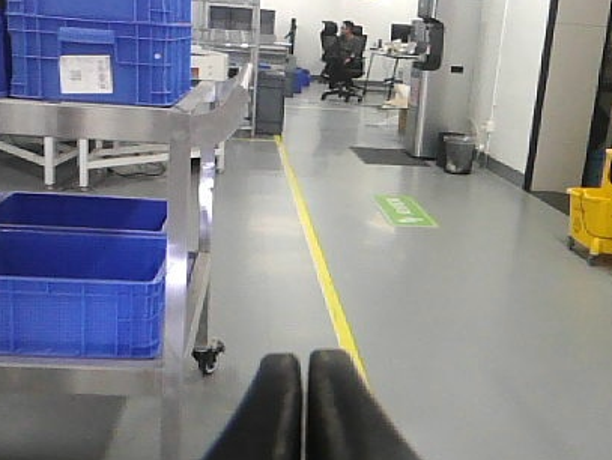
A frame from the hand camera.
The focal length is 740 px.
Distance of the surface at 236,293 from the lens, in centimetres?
Looks like 290.2cm.
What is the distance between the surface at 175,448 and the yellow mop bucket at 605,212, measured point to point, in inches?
That's roughly 108.4in.
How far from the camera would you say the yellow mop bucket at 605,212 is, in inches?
It's 140.0in away.
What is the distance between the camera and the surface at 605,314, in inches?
Its depth is about 117.4in.
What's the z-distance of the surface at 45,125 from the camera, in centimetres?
Maybe 126.5cm.
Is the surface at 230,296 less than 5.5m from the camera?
Yes
